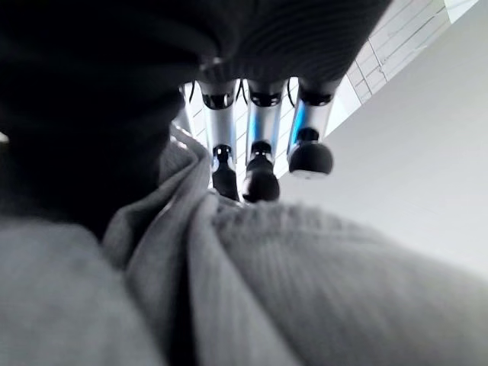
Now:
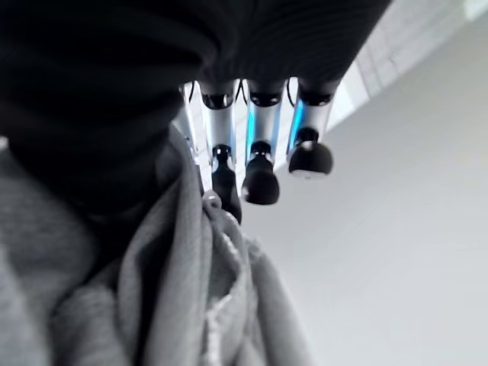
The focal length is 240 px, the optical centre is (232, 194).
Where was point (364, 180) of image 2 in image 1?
[380, 160]
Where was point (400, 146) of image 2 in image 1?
[411, 118]
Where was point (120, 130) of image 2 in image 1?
on the gripper
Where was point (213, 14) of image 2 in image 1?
on the gripper
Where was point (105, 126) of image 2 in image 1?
on the gripper
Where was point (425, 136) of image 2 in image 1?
[436, 105]
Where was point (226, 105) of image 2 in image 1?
on the gripper
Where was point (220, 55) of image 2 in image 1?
on the gripper
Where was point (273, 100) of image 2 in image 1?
on the gripper
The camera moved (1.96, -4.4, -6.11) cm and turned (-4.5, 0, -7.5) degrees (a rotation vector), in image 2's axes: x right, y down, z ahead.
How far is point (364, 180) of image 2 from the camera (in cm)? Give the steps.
In image 1: (380, 160)
Lens distortion: small
With the camera's turn undone = (380, 160) rotated by (4.5, 0, 7.5) degrees = (386, 161)
Parallax in x = 386 − 364 = 22 px
Pixels from centre = 386 − 232 = 154 px
Depth = (focal length × move right − pixels from centre × move ahead) / parallax = (240 × 1.96 − 154 × (-6.11)) / 22 = (470.4 − (-940.94)) / 22 = 1411.34 / 22 = 64.2 cm
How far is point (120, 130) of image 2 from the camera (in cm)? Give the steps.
In image 1: it moves with the camera, so can't triangulate
Depth ≈ 5.8 cm
